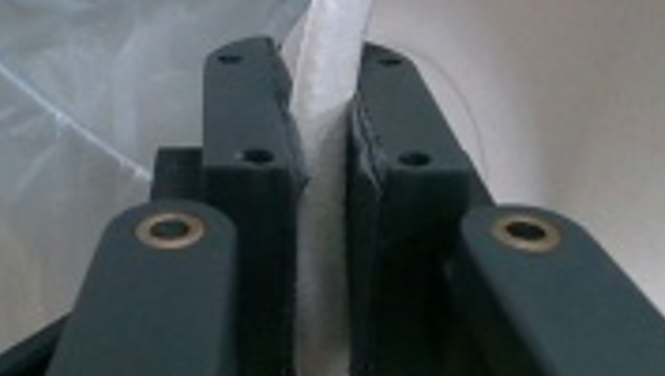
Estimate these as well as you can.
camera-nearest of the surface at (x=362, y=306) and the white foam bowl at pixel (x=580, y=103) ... surface at (x=362, y=306)
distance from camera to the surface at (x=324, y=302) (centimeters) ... 9.7
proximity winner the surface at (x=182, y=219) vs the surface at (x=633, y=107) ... surface at (x=182, y=219)
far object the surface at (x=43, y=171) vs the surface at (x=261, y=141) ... surface at (x=43, y=171)
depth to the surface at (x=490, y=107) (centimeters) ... 20.8
